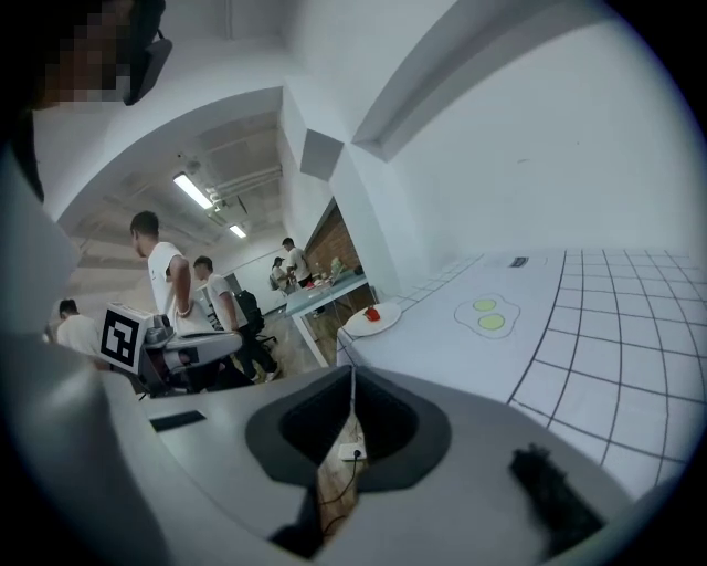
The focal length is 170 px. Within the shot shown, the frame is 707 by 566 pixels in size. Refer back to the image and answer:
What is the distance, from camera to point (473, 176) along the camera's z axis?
0.46m

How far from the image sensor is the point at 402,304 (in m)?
0.46

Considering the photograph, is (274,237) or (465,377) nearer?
(465,377)

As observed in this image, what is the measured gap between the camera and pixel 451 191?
22.24 inches

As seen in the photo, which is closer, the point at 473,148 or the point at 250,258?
the point at 473,148

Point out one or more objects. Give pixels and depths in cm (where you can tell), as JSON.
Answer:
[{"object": "cable", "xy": [357, 453]}, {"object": "strawberry", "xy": [373, 314], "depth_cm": 41.6}]

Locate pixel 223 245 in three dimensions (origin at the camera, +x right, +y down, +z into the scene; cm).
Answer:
(-436.6, -122.3, 465.5)

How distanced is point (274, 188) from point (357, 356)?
4394 mm

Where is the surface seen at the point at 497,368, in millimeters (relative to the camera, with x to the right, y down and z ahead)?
(182, 110, 159)

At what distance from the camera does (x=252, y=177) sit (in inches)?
88.92

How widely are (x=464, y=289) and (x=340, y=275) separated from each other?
1366 mm

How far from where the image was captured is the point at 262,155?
7.344 ft

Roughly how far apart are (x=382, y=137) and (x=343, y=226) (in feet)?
3.36

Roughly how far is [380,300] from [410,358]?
0.91m

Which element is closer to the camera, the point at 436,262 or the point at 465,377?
the point at 465,377

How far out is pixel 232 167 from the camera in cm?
215.2

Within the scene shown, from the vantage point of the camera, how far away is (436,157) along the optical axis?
535 millimetres

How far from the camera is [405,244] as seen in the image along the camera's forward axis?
0.83m
